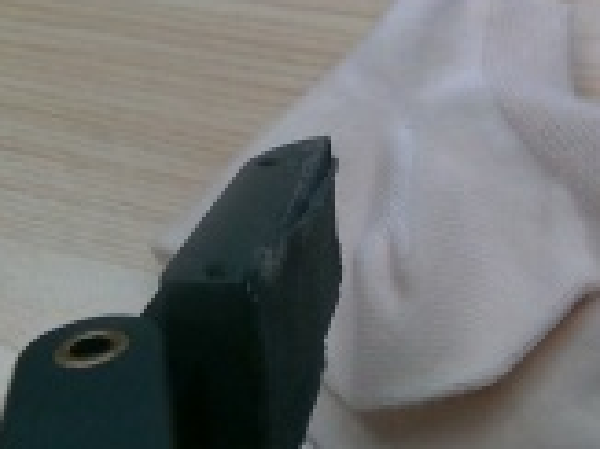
Could you estimate how far the point at (174, 145) is from the camera? Answer in millimeters.

~173 millimetres

Could you estimate how far the point at (138, 226) is from the camera? Answer in millimeters.

~164 millimetres

Could you estimate how far the flat sock @ (528, 322) is from the camera? Answer in millimeters.

~125 millimetres

Could you estimate how far the point at (42, 53) is from the camera? Answer in millimeters.

~194 millimetres

